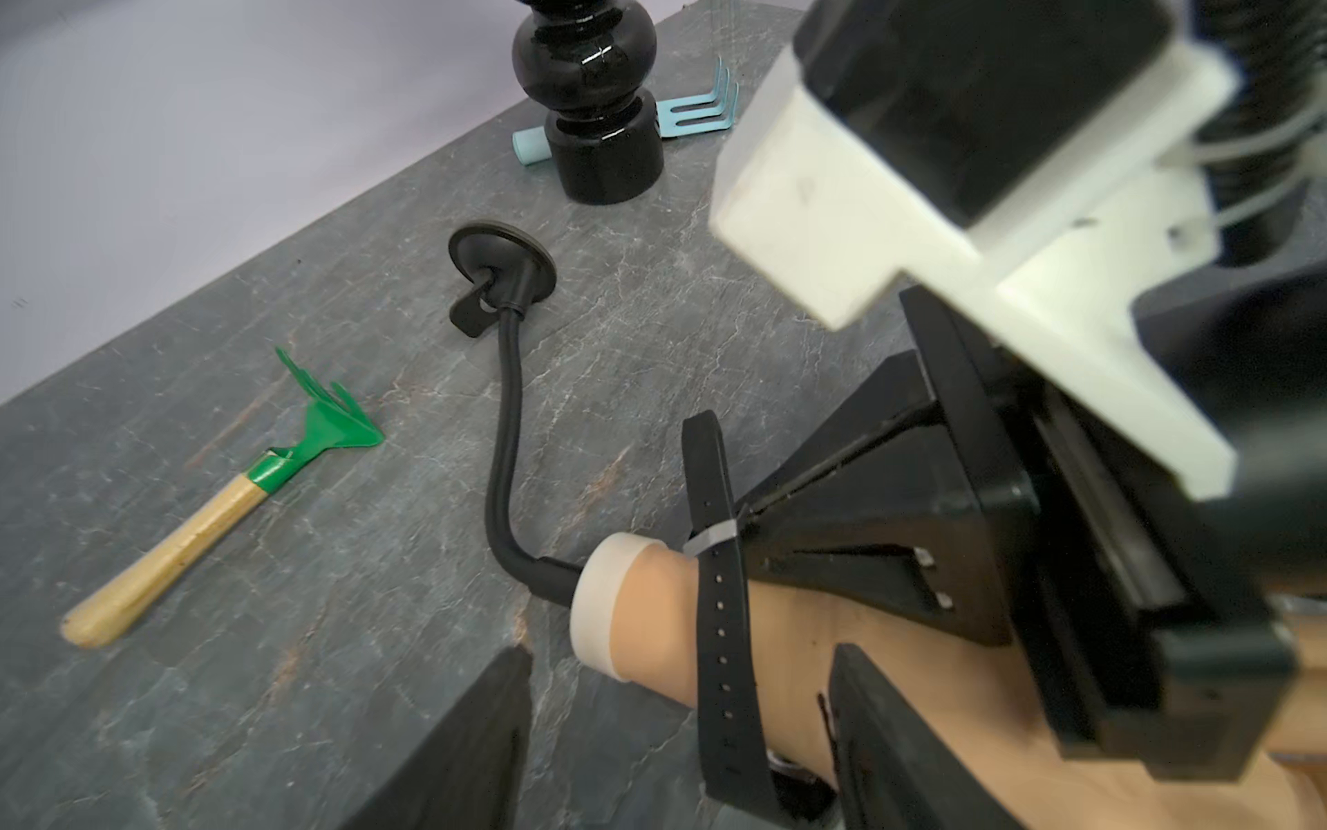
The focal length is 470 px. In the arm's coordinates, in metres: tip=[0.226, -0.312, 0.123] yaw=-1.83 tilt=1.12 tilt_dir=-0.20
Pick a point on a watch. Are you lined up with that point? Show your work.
Watch: at (722, 633)
Going straight down, the gripper lands at: (687, 697)
Gap right in the image: about 0.010 m
Gap up in the image: about 0.013 m
Image right, in the arm's axes = (cos(yaw), sin(yaw)) = (cos(-1.83), sin(-1.83)) = (-0.256, -0.967)
Image up, in the arm's axes = (-sin(yaw), cos(yaw)) = (0.967, -0.256)
Move = gap right * image right + gap up * image up = 0.010 * (-0.256, -0.967) + 0.013 * (0.967, -0.256) = (0.010, -0.013) m
New position = tip + move = (0.226, -0.312) + (0.010, -0.013) = (0.236, -0.325) m
Distance to move = sqrt(0.010^2 + (-0.013)^2) = 0.016 m
Lined up (within 0.02 m)? 0.016 < 0.02, so yes
